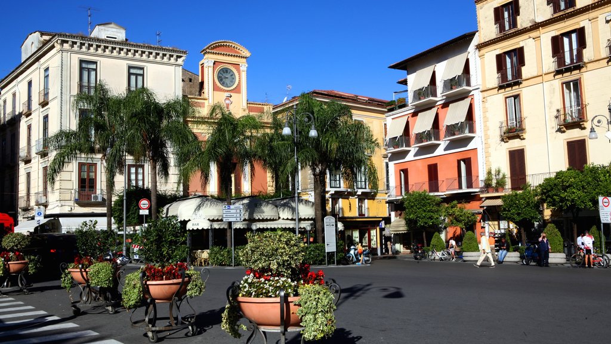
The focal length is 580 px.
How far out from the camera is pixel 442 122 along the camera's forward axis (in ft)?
136

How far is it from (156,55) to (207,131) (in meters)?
16.1

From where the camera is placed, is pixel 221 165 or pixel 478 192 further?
pixel 478 192

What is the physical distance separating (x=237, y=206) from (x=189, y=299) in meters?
13.3

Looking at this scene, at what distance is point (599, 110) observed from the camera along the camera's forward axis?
31984 mm

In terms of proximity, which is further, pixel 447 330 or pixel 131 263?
pixel 131 263

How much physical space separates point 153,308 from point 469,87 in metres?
33.7

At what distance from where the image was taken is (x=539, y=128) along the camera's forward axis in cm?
3516

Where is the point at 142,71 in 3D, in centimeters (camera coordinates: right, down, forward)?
(-1254, -775, 4447)

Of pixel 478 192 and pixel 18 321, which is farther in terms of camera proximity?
pixel 478 192

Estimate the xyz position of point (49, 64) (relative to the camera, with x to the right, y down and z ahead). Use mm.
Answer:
(-18775, -7847, 42250)

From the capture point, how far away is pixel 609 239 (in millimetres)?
30750

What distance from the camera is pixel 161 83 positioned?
4475cm

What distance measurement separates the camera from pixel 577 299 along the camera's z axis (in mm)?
13430

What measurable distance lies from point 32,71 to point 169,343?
4294 cm

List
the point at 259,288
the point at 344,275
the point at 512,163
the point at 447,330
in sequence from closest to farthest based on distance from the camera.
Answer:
the point at 259,288, the point at 447,330, the point at 344,275, the point at 512,163

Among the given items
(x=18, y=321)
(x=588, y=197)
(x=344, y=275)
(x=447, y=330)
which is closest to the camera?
(x=447, y=330)

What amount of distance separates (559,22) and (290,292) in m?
33.0

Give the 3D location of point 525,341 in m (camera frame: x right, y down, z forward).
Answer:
(3.23, 2.48, 8.44)

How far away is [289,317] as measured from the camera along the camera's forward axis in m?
6.62

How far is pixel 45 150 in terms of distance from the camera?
41.4 meters

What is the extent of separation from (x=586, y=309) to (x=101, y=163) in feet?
110

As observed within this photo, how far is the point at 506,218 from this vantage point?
111ft
